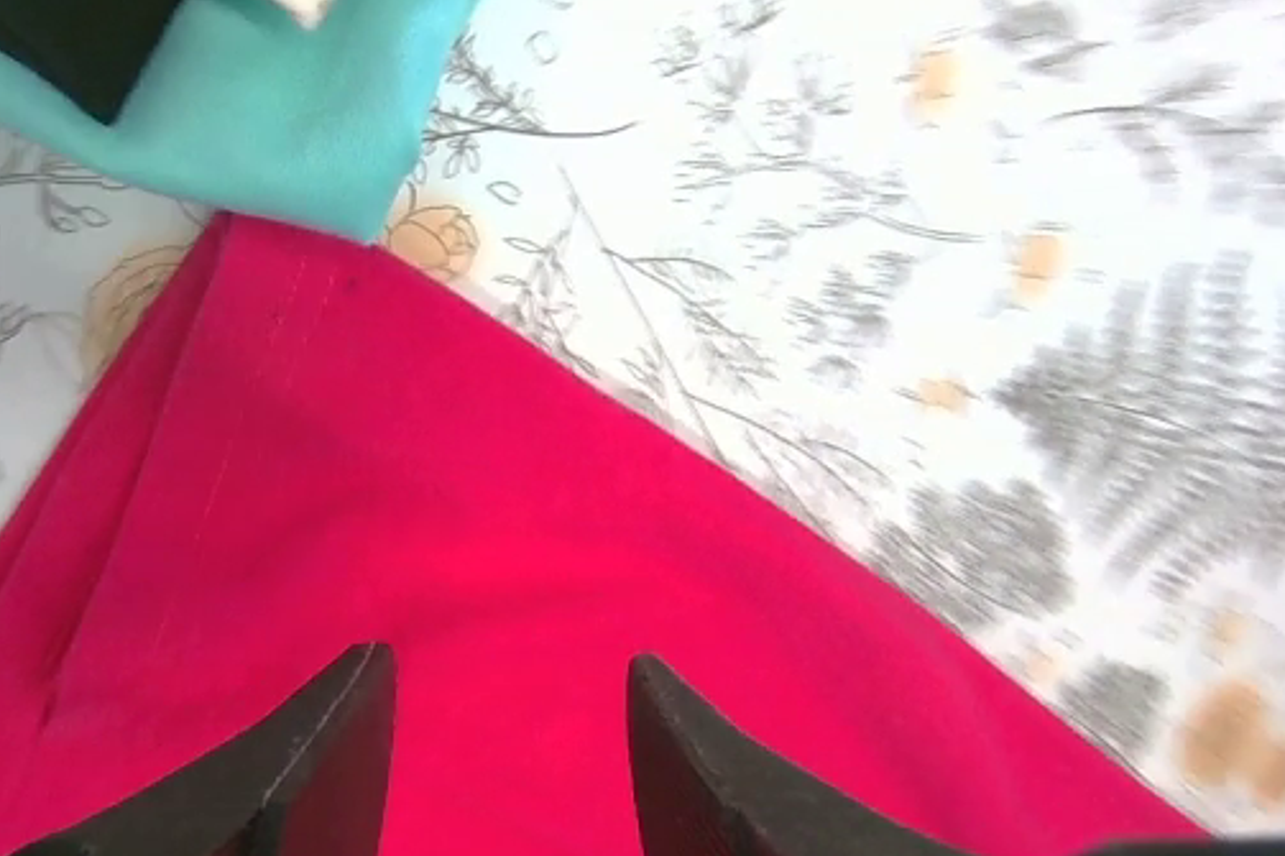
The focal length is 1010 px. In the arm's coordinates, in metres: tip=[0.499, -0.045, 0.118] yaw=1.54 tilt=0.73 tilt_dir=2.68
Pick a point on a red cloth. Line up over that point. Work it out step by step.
Red cloth: at (318, 463)
Spot straight below the gripper: (370, 544)
Offset right in the image ≈ -0.012 m
Offset up in the image ≈ 0.020 m
Image right, in the arm's axes = (cos(yaw), sin(yaw)) = (cos(1.54), sin(1.54)) = (0.031, 1.000)
Image up, in the arm's axes = (-sin(yaw), cos(yaw)) = (-1.000, 0.031)
Move = offset right * image right + offset up * image up = -0.012 * (0.031, 1.000) + 0.020 * (-1.000, 0.031) = (-0.020, -0.011) m
New position = tip + move = (0.499, -0.045) + (-0.020, -0.011) = (0.479, -0.056) m
Distance to move = sqrt((-0.020)^2 + (-0.011)^2) = 0.023 m
Lined up already (within 0.02 m)? 0.023 >= 0.02, so no
